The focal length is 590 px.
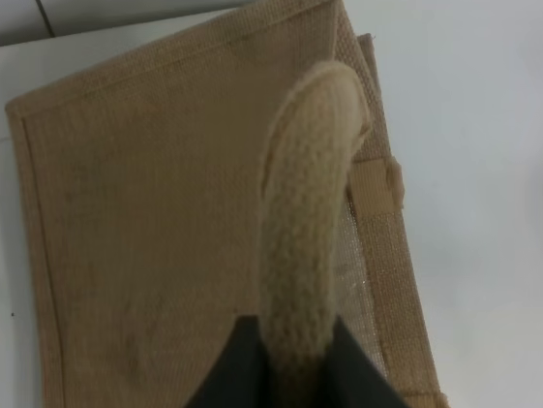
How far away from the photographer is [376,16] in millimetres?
423

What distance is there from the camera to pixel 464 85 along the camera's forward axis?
42.2cm

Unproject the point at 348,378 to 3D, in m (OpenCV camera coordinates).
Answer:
(0.012, 0.028, 0.093)

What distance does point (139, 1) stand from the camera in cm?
44.4

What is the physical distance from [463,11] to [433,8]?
2.3 cm

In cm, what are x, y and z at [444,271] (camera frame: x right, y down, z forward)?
(11.3, 4.4, 38.5)

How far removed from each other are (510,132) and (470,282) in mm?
113

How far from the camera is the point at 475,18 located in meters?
0.437

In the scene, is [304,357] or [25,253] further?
[25,253]

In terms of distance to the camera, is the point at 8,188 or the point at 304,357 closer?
the point at 304,357

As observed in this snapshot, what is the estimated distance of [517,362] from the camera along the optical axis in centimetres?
38.2

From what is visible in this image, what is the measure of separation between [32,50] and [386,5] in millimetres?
256

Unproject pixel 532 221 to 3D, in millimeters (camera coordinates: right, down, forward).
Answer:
(180, 12, 406)

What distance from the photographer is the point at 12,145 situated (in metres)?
0.410

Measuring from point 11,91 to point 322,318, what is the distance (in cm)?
38.5

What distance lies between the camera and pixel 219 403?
3.43 inches

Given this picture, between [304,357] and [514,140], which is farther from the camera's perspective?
[514,140]

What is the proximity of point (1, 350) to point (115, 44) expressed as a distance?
8.93 inches

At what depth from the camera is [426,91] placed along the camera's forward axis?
414 millimetres

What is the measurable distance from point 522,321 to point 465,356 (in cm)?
4.8

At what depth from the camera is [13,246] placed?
1.296ft
